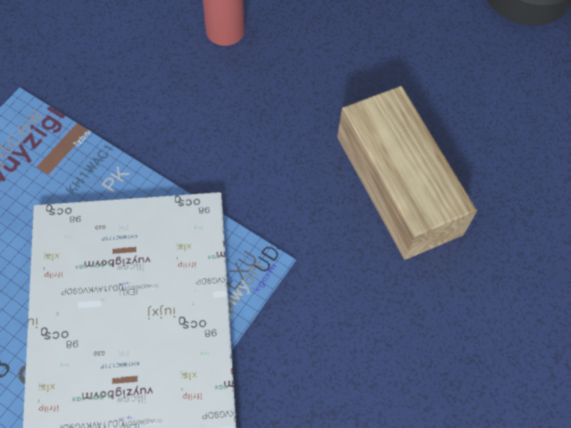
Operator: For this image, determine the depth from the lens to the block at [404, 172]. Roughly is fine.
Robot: Roughly 58 cm from the viewpoint.
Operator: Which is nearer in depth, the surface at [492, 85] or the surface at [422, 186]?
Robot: I'd say the surface at [422, 186].
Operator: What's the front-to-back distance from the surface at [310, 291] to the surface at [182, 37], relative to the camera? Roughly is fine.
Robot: Roughly 10 cm.
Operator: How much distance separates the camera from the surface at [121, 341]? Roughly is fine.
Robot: About 55 cm.
